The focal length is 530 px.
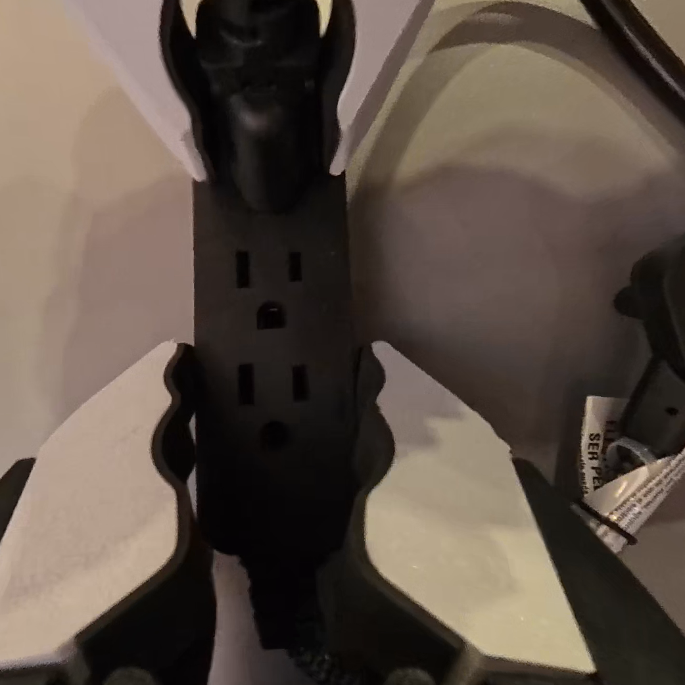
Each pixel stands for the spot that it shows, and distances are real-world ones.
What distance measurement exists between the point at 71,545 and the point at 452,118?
15.3cm

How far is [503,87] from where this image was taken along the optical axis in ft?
0.561

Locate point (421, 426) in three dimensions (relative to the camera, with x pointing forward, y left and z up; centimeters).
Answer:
(9.9, -1.4, -1.6)

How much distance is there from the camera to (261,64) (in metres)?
0.100

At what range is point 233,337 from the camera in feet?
0.411

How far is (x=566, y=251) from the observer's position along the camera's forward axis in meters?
0.161

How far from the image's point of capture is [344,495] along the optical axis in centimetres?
12.2

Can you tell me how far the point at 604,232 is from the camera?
16.3 cm

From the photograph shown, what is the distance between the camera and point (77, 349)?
14.6 cm

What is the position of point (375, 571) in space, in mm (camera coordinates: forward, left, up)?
(69, -4, -31)

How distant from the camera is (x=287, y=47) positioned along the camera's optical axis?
100mm

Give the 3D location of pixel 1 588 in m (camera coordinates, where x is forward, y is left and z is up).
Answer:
(0.061, 0.044, -0.032)

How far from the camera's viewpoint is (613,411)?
0.457 feet
